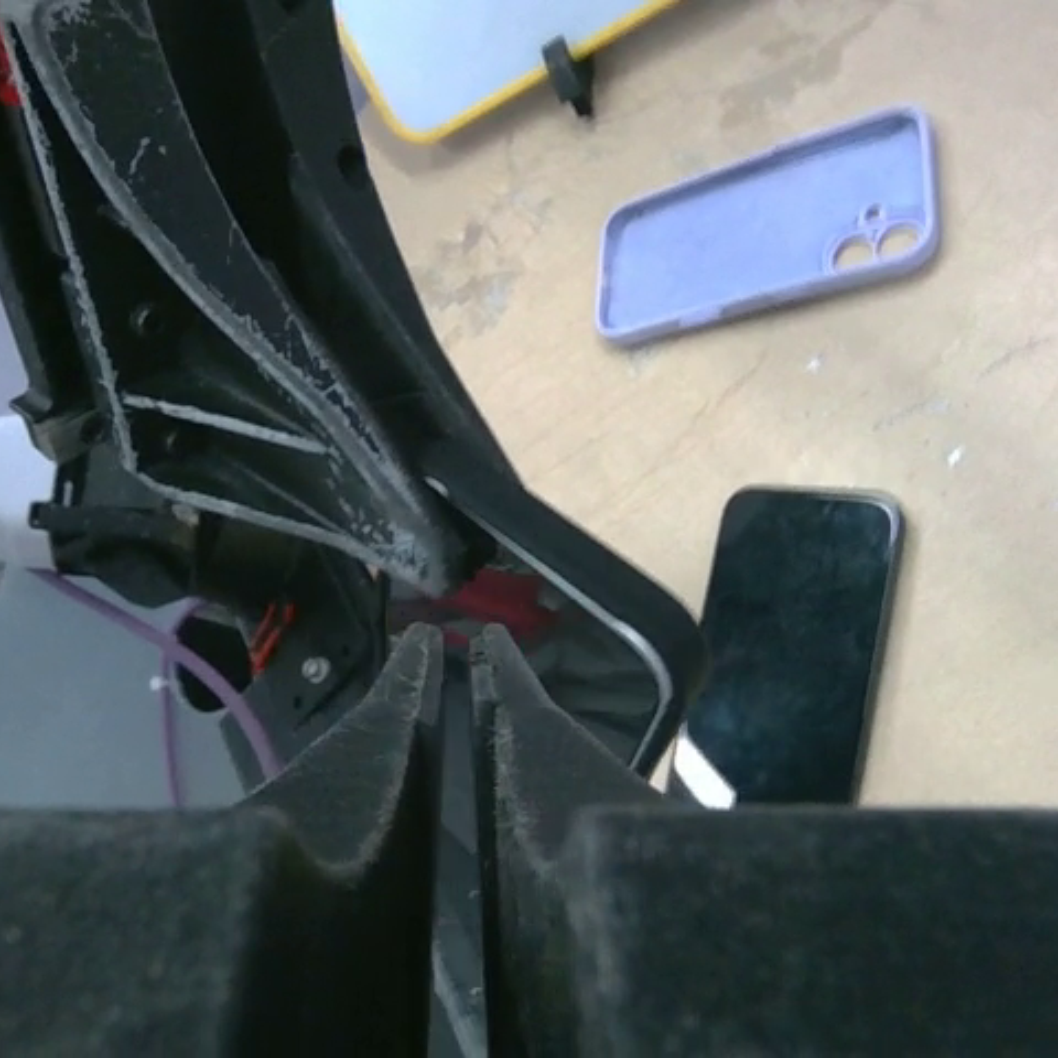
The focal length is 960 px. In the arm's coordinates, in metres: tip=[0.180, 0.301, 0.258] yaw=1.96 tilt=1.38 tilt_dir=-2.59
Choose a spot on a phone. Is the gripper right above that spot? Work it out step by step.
Phone: at (803, 571)
Spot straight below the gripper: (589, 694)
Gap right in the image ≈ -0.019 m, after correcting for the viewing angle (in raw pixels, the point is right of the landing spot)
Gap up in the image ≈ 0.092 m
Image right, in the arm's axes = (cos(yaw), sin(yaw)) = (cos(1.96), sin(1.96)) = (-0.379, 0.925)
Image up, in the arm's axes = (-sin(yaw), cos(yaw)) = (-0.925, -0.379)
Move = gap right × image right + gap up × image up = -0.019 × (-0.379, 0.925) + 0.092 × (-0.925, -0.379) = (-0.078, -0.052) m
New position = tip + move = (0.180, 0.301) + (-0.078, -0.052) = (0.102, 0.249) m
Length of the move = √((-0.078)² + (-0.052)²) = 0.094 m
Lined up (within 0.02 m)? 0.094 ≥ 0.02, so no
